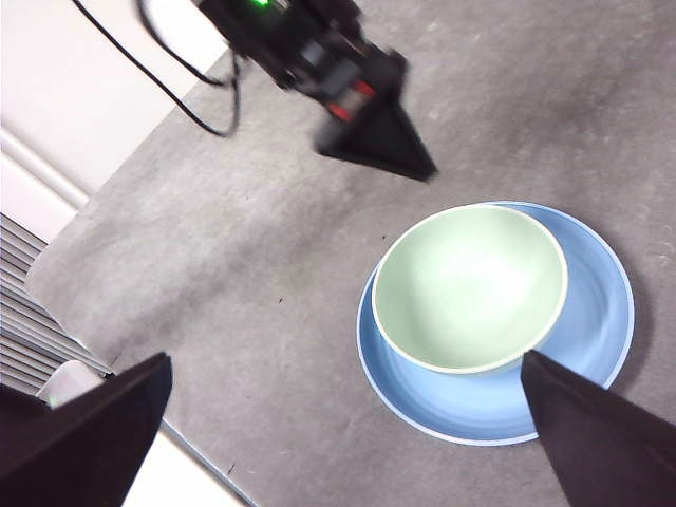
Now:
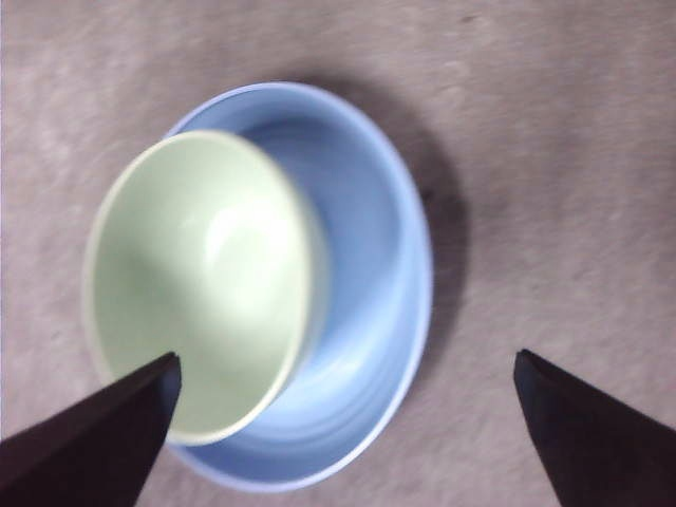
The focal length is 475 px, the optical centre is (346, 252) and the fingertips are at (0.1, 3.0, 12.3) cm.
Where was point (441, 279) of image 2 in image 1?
[627, 361]
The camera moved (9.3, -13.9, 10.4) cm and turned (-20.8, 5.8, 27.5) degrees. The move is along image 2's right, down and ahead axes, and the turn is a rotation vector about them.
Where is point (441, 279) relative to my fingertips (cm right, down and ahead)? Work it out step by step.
Match in image 1: (627, 361)
Lens distortion: small
With the camera's turn undone = (627, 361) rotated by (20.8, -5.8, -27.5) degrees = (552, 63)
Parallax in y = 63 − 279 = -216 px
Pixels from centre = 63 − 252 = -189 px
Depth = (focal length × move down − pixels from centre × move ahead) / parallax = (475 × (-13.9) − (-189) × 10.4) / (-216) = (-6602.5 − (-1965.6)) / (-216) = -4636.9 / (-216) = 21.5 cm
Right of the camera = (x − centre x) × depth / focal length = (441 − 346) × 21.5 / 475 = 4.3 cm
Down from the camera = (y − centre y) × depth / focal length = (279 − 252) × 21.5 / 475 = 1.2 cm
Offset = (right, down, depth) − fingertips = (4.3, 1.2, 21.5) − (0.1, 3.0, 12.3) = (4.2, -1.8, 9.2) cm
Between the fingers? no
